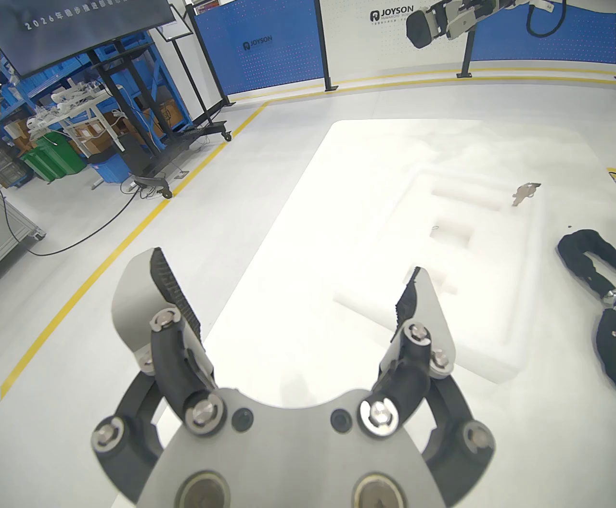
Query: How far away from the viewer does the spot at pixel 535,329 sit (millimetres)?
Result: Around 242 millimetres
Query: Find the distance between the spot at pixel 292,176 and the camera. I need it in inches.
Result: Around 66.8 inches
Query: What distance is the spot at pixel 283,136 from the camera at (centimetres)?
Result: Around 218.8 centimetres
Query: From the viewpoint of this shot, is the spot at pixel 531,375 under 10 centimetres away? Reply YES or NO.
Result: NO
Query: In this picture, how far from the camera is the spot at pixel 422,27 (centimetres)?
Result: Around 35.0 centimetres
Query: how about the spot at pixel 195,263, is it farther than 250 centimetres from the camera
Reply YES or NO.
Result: NO
